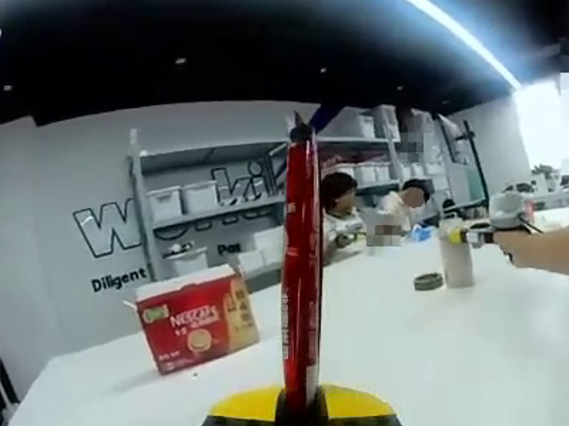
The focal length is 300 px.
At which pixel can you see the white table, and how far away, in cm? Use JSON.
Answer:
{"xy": [464, 373], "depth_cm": 29.5}

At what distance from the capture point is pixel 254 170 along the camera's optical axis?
130.24 inches

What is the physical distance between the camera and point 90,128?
8.010 ft

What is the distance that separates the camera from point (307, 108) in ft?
12.911

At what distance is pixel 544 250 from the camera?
0.366 metres

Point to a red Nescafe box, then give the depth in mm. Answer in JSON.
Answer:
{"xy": [194, 319], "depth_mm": 587}

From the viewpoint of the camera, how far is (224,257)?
9.675ft

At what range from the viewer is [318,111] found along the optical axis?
4.009 m

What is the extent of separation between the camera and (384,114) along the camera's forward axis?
12.581ft

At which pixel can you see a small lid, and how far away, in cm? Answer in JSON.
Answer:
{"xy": [429, 281], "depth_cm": 69.0}

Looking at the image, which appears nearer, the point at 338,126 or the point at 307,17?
the point at 307,17

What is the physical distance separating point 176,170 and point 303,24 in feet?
5.930

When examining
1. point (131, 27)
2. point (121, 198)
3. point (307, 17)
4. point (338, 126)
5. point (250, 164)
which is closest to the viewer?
point (131, 27)

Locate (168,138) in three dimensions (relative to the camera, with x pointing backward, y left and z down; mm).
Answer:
(-2863, 1182, -775)

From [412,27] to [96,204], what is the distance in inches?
139.55

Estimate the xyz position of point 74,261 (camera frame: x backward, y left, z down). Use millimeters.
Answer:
(-2192, 1889, 364)

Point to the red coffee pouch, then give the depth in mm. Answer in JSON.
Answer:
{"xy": [300, 288], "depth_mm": 102}

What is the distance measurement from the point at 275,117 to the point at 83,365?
3402 millimetres

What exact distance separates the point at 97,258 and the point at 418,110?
5164mm

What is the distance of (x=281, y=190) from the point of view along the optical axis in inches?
133.54

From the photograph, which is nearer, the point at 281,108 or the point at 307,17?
the point at 307,17
